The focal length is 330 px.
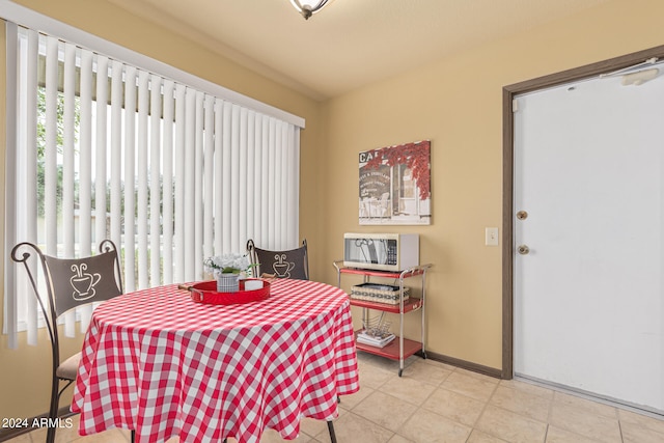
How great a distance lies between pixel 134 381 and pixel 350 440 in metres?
1.16

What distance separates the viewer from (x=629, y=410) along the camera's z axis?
2.00 metres

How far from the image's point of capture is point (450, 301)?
270 cm

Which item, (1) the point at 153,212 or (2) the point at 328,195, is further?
(2) the point at 328,195

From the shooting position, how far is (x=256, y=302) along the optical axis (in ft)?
4.72

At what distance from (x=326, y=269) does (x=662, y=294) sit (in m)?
2.55

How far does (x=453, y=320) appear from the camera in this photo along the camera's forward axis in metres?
2.69

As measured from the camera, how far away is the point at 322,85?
3.27 meters

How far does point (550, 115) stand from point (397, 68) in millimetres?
1272

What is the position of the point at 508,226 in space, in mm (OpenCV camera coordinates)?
(1279, 38, 2408)

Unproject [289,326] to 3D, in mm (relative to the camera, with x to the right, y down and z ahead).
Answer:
(-144, 359, 1141)

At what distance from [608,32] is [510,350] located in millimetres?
2169

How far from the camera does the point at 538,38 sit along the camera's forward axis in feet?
7.56

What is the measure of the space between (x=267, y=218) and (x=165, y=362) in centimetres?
201

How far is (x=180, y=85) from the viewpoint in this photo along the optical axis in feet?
7.72

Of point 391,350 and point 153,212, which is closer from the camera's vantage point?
point 153,212

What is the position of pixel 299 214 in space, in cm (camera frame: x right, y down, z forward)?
(-33, -7, 335)

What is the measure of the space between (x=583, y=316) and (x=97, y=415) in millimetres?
2649

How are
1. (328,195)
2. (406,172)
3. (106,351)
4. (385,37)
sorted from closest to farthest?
1. (106,351)
2. (385,37)
3. (406,172)
4. (328,195)

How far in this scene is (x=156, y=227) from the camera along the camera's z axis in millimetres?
2209

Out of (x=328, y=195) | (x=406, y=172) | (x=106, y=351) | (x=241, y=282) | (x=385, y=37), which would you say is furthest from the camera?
(x=328, y=195)

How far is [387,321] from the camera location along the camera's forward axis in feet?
10.2

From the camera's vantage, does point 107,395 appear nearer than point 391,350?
Yes
